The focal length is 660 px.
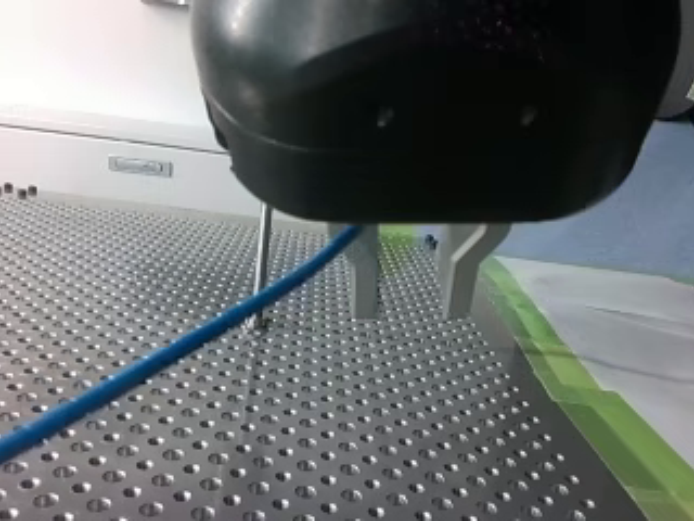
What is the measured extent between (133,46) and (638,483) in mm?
1409

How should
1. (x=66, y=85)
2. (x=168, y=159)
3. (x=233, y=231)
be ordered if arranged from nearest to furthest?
(x=233, y=231), (x=168, y=159), (x=66, y=85)

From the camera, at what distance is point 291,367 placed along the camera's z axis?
40.9cm

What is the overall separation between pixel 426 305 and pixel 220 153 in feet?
2.627

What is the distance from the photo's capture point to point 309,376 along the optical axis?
40.1 centimetres

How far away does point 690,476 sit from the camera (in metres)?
0.337

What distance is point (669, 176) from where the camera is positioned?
1.131 meters

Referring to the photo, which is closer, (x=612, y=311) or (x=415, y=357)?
(x=415, y=357)

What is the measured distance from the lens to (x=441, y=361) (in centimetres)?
44.5

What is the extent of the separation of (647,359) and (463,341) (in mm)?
164

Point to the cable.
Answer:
(111,391)

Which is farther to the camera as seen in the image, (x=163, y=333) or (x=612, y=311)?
(x=612, y=311)

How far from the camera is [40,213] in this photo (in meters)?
0.715

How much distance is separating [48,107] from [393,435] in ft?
4.500

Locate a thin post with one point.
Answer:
(263, 265)

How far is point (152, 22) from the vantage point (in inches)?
57.02

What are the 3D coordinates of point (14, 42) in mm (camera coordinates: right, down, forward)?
(-714, -467, 1447)

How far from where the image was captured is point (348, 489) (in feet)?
0.938

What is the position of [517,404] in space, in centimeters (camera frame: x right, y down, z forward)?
(10.3, 8.7, 39.4)
